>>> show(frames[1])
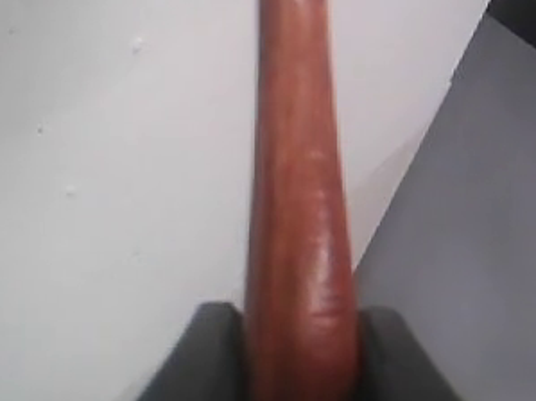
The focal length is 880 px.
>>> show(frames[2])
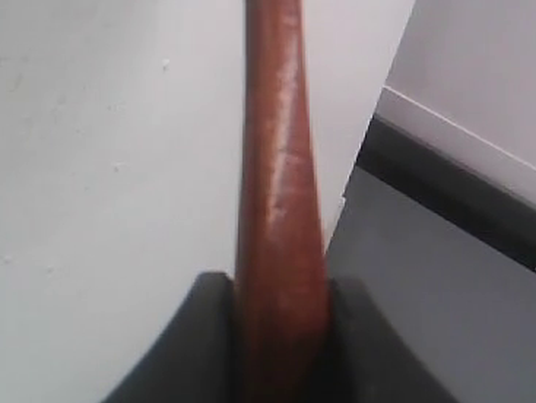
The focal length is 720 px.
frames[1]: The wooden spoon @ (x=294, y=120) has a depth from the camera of 4.1 in.
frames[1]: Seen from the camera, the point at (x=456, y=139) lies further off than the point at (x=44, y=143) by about 33.5 in.
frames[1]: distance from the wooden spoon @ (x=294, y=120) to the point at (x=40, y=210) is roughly 8.6 in
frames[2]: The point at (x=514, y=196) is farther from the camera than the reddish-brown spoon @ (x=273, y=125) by 37.9 in.
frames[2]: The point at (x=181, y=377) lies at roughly 3.4 in from the camera.
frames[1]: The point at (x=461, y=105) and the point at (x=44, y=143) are 34.9 in apart.
